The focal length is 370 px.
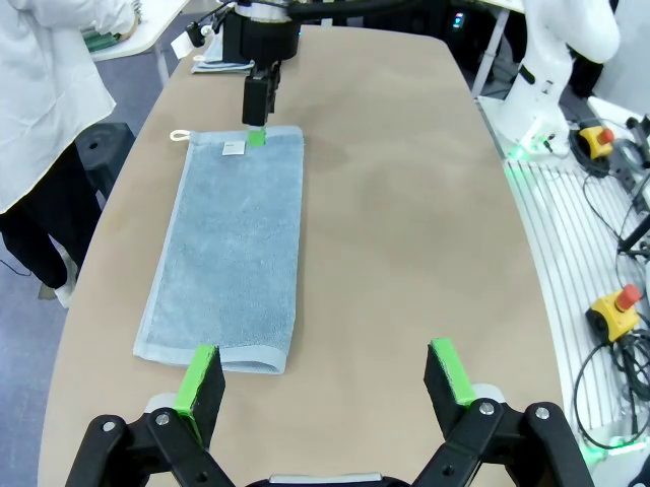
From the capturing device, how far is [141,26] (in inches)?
31.62

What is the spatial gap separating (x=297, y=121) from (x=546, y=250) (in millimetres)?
522

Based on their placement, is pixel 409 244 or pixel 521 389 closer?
pixel 521 389

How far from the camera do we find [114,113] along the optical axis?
1939mm

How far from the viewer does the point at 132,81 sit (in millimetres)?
2127

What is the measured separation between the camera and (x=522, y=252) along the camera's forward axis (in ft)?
1.481

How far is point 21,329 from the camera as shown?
1.195 metres

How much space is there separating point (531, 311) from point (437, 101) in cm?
41.2

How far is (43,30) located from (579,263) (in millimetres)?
1081

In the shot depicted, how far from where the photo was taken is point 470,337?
1.263ft

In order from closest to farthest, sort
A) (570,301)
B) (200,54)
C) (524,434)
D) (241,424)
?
(524,434)
(241,424)
(570,301)
(200,54)

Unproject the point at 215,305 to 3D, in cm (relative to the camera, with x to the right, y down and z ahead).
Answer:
(-11.8, 6.1, 39.0)

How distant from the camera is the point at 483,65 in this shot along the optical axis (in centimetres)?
138.8

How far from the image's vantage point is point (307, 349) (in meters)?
0.371

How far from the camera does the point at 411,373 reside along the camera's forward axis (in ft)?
1.188

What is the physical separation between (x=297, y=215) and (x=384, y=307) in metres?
0.157

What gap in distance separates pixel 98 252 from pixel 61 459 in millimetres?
265

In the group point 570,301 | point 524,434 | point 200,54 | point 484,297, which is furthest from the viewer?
point 200,54

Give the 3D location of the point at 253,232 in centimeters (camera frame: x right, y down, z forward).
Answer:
(-8.5, -2.1, 44.3)

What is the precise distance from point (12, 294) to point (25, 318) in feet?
0.579

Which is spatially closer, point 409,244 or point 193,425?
point 193,425

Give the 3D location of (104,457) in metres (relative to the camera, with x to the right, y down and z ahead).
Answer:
(-0.056, 0.053, 0.071)
